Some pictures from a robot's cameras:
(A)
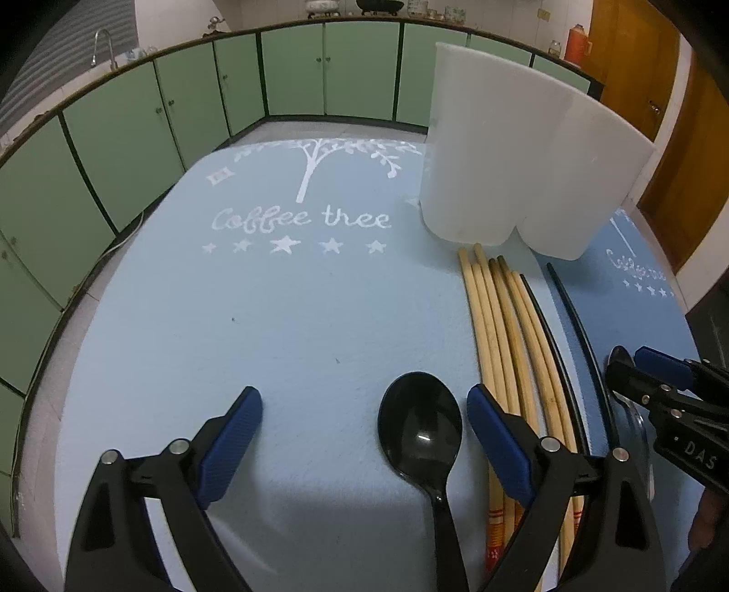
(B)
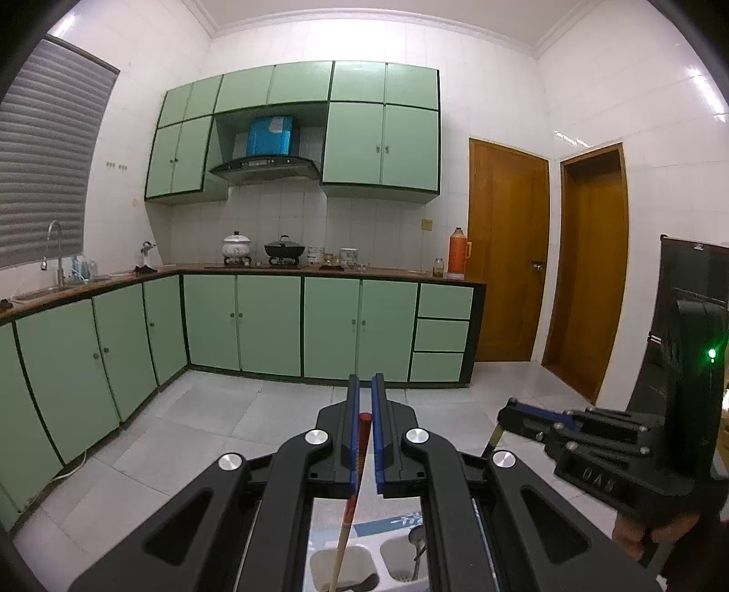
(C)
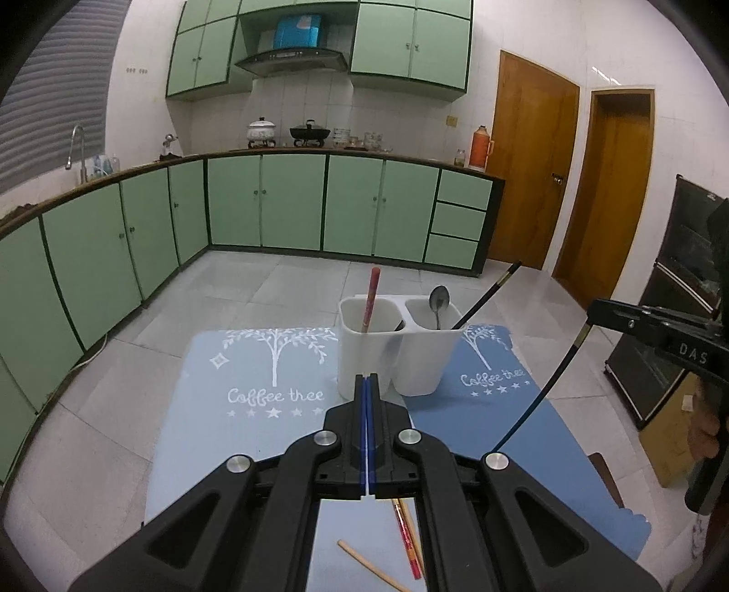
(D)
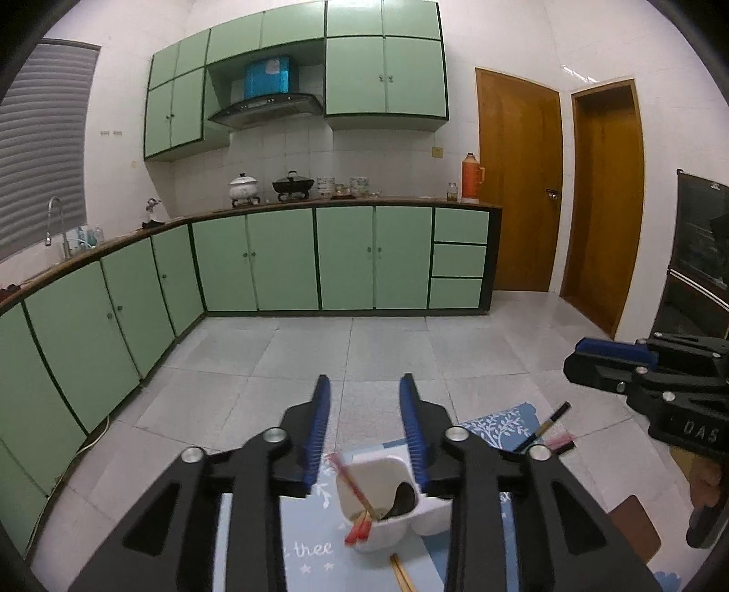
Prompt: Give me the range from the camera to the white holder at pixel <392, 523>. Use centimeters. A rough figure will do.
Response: 19 cm

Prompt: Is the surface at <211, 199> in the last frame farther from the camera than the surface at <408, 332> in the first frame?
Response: yes

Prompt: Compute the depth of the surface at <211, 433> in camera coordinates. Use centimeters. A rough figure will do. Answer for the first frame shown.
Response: 8 cm

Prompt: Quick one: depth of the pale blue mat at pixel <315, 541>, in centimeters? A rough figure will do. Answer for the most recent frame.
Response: 25 cm

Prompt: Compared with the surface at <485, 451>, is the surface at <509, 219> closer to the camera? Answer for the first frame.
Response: no

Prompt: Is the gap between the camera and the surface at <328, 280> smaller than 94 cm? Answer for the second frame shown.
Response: no

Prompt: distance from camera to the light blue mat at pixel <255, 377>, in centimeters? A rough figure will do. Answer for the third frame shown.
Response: 37 cm

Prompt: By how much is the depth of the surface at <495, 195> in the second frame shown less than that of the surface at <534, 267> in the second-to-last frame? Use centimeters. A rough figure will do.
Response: 37 cm

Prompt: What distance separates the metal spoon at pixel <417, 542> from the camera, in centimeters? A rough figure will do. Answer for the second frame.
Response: 24 cm

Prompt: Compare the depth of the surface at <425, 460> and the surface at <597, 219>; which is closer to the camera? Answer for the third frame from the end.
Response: the surface at <425, 460>

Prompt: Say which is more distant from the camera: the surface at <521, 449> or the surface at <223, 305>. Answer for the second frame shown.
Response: the surface at <223, 305>

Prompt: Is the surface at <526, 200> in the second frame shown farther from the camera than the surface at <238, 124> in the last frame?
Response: yes

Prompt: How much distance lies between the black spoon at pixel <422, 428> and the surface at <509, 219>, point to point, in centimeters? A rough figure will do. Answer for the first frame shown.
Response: 14 cm

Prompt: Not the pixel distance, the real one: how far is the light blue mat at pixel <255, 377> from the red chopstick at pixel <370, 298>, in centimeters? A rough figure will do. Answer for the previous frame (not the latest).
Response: 23 cm

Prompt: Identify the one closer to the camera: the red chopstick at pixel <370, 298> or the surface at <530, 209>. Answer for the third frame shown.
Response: the red chopstick at pixel <370, 298>

